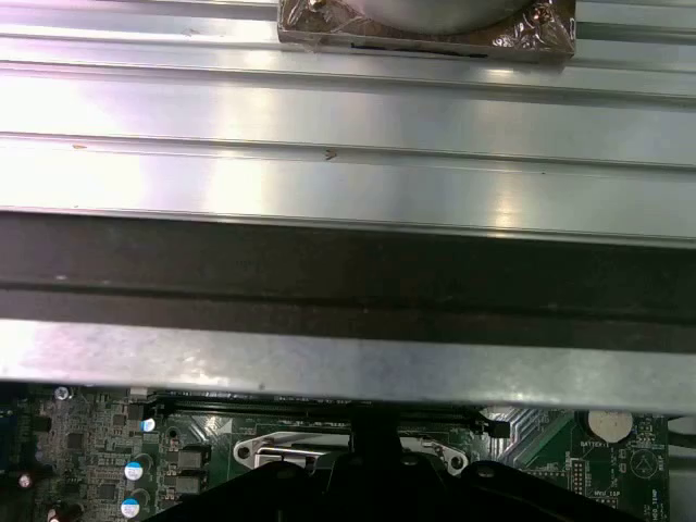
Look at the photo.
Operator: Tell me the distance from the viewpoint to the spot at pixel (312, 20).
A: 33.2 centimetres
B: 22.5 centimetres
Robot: B
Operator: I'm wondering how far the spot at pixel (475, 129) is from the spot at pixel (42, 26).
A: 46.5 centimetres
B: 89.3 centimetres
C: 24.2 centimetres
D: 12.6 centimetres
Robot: C
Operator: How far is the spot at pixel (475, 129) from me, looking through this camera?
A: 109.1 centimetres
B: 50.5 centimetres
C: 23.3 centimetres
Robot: C
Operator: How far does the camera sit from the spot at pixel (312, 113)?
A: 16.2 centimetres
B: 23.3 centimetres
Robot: B
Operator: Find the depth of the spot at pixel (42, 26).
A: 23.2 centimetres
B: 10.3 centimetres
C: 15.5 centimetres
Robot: A
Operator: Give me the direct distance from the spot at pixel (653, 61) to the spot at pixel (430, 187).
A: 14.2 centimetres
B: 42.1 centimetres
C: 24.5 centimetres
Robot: A
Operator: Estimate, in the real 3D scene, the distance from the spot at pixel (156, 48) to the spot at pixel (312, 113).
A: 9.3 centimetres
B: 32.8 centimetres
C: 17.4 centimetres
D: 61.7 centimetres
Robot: A
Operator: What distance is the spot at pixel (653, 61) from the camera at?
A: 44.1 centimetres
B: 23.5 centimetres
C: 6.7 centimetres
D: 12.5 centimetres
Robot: B
